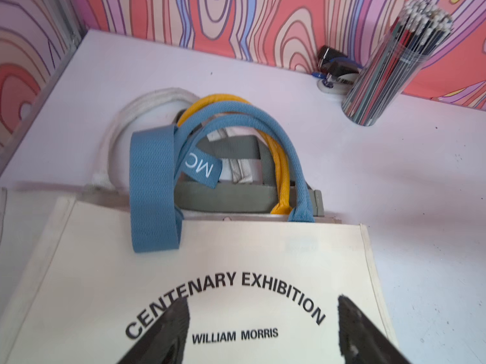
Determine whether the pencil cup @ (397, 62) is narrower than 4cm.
No.
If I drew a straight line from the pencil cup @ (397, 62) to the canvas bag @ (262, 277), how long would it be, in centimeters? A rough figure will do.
39cm.
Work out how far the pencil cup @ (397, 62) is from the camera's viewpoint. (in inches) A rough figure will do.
14in.
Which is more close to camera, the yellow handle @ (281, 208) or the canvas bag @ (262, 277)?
The canvas bag.
